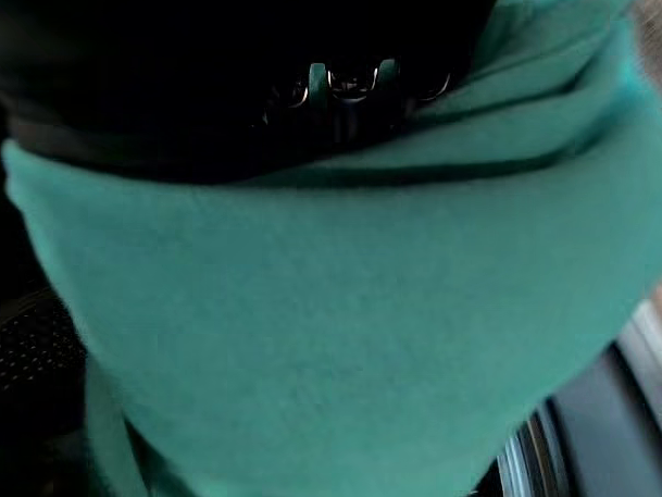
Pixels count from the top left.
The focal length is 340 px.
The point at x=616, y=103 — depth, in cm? Around 7.2 cm.
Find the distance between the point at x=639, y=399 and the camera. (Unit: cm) Around 20.1 cm.
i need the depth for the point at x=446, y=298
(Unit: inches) Around 2.5 in.
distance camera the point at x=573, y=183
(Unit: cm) Around 6.9 cm.
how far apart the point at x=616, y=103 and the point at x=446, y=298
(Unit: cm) Around 5.3 cm.
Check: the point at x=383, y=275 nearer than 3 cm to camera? No.
